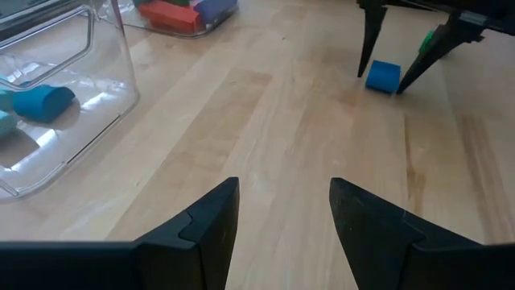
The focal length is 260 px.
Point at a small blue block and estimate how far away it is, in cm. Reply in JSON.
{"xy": [383, 79], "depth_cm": 26.5}
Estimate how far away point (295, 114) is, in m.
0.25
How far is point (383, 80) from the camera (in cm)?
26.5
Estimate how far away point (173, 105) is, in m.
0.25
